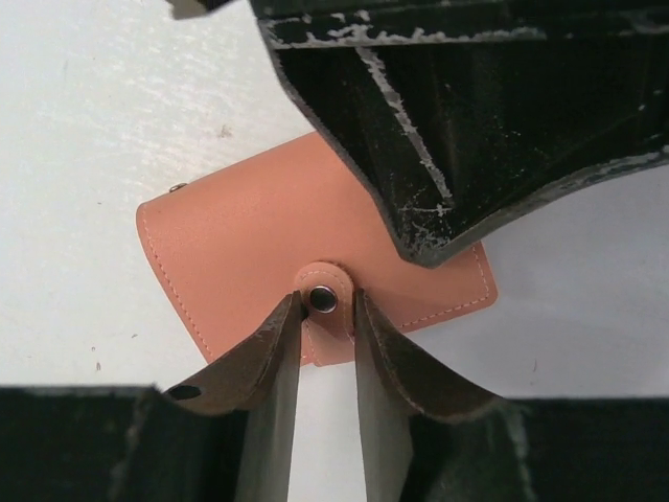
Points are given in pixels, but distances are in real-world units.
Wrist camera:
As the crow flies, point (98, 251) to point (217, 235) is 61 mm.
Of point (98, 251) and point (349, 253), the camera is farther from point (98, 251).
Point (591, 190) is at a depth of 155 mm.
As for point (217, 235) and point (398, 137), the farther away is point (217, 235).
